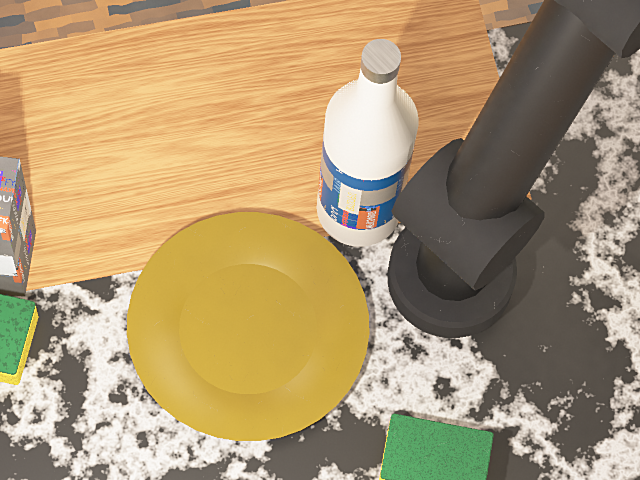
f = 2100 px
1. Are the camera and the plate @ column 248, row 326 separated by more than 270 cm? (yes/no)
No
2. Are the camera and the spot at pixel column 528, row 16 separated by more than 160 cm? (yes/no)
Yes
3. Are the camera and the spot at pixel column 282, row 473 separated by more than 100 cm? (yes/no)
Yes
4. Are the camera and the bottle @ column 366, row 150 separated by more than 200 cm? (yes/no)
No
5. Are the camera and the spot at pixel column 475, row 95 separated by more than 470 cm? (yes/no)
No
